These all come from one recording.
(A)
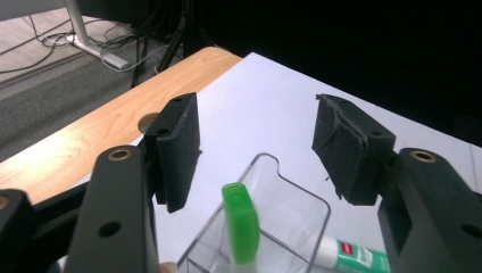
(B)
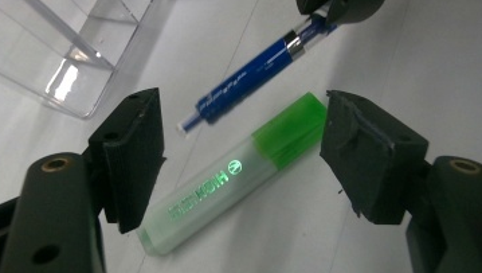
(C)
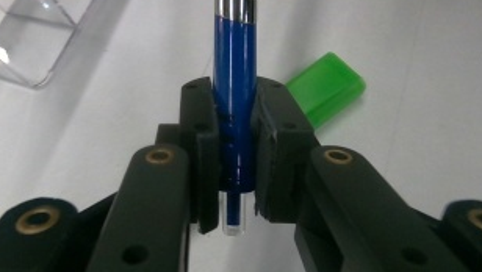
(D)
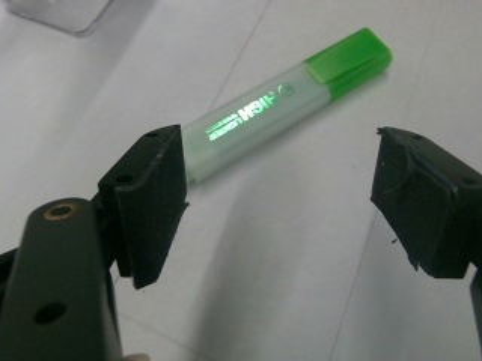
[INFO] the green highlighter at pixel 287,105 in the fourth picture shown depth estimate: 14.9 cm.
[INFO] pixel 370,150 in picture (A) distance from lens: 7.9 cm.
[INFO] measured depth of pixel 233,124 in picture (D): 14.6 cm.
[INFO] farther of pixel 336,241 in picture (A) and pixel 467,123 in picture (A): Pixel 467,123 in picture (A).
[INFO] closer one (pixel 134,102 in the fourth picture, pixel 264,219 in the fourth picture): Pixel 264,219 in the fourth picture.
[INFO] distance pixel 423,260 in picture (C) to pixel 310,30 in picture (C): 14.2 cm.
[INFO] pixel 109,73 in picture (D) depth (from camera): 17.9 cm.
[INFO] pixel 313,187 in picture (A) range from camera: 28.6 cm.
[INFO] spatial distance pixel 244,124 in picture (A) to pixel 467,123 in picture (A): 90.7 cm.
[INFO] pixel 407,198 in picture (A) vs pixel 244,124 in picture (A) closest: Pixel 407,198 in picture (A).
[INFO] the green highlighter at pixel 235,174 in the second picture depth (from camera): 15.1 cm.
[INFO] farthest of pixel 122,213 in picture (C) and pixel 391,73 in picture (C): Pixel 391,73 in picture (C).
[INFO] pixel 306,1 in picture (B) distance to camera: 12.3 cm.
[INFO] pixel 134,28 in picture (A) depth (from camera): 158.1 cm.
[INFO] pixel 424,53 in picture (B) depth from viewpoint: 16.4 cm.
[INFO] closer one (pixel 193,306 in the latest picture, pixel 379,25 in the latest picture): Pixel 193,306 in the latest picture.
